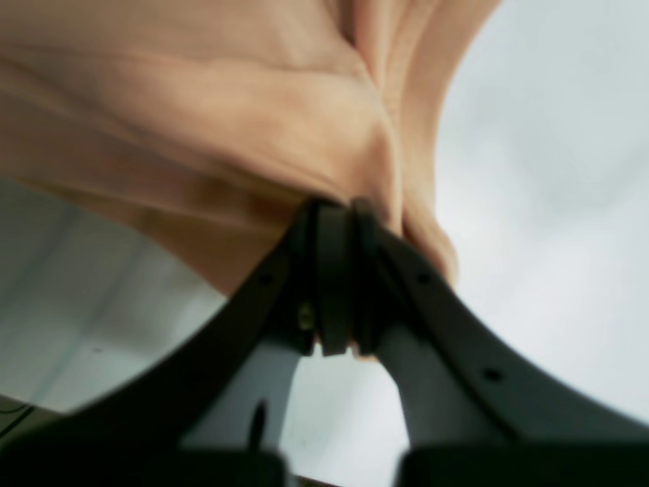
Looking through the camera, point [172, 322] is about 6 in away.
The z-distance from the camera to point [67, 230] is 5 in.
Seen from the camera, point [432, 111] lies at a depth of 5 in.
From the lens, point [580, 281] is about 7 in away.
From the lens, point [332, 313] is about 4 in away.
